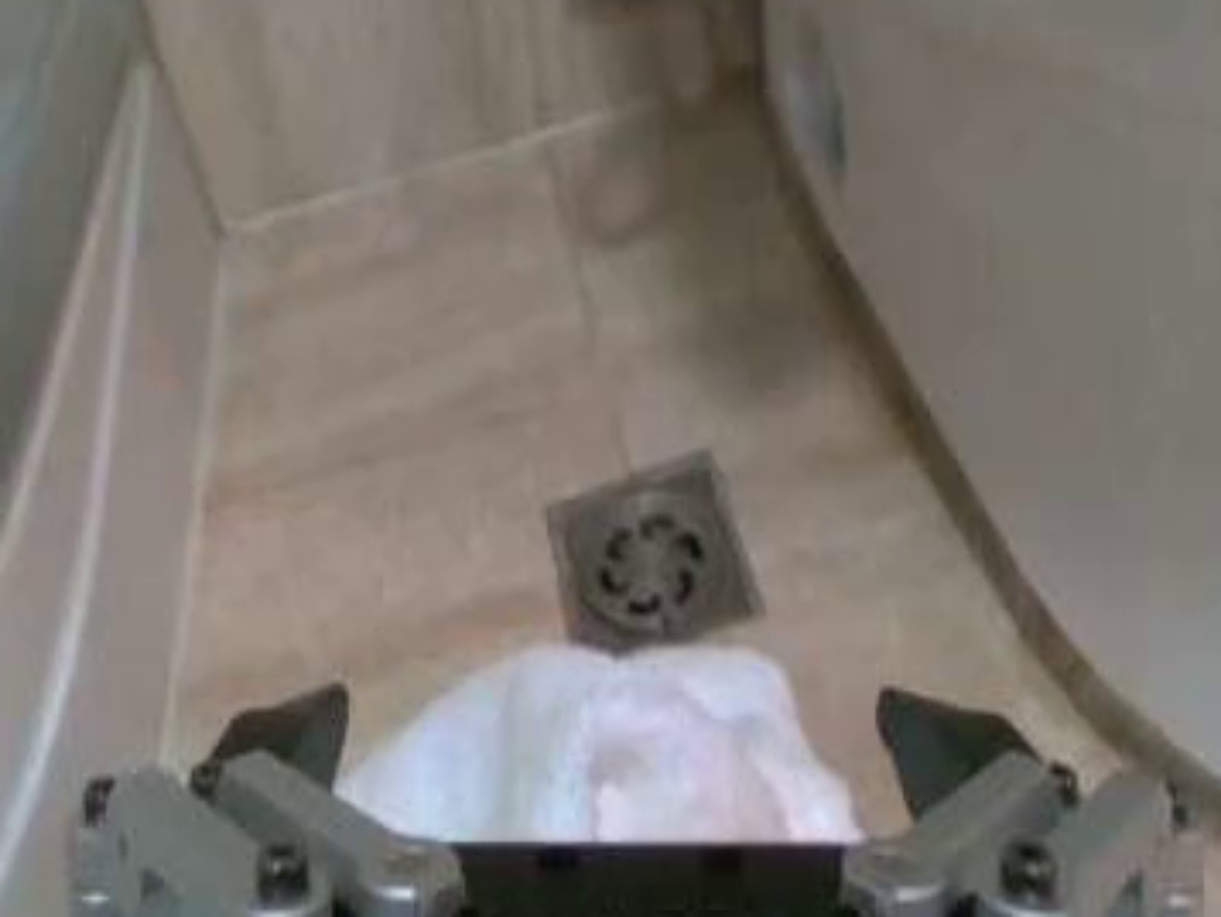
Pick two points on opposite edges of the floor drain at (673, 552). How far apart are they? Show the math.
True size ≈ 9.2 cm
Endpoints: (558, 591), (736, 531)
Size in the image = √((736 − 558)² + (591 − 531)²) = 188 px
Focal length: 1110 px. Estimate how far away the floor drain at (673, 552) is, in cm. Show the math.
Depth = focal length × true size ÷ size in the image = 1110 × 9.2 ÷ 188 = 54.3 cm
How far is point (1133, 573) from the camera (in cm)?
40.2
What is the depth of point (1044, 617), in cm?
48.9
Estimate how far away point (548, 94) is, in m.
0.821
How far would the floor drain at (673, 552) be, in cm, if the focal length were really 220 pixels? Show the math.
Depth = focal length × true size ÷ size in the image = 220 × 9.2 ÷ 188 = 10.8 cm
